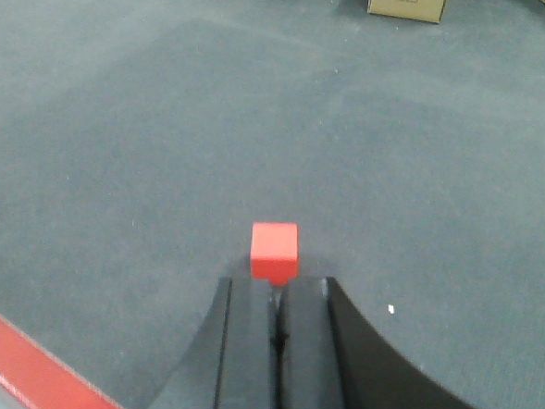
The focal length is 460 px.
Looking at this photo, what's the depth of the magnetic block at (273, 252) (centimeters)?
34.9 cm
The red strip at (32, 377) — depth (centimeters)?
31.5 cm
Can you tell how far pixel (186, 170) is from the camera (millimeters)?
470 mm
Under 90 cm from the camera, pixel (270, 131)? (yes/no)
Yes
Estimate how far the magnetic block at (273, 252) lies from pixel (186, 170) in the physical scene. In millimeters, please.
166 mm
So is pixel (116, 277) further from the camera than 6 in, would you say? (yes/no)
Yes
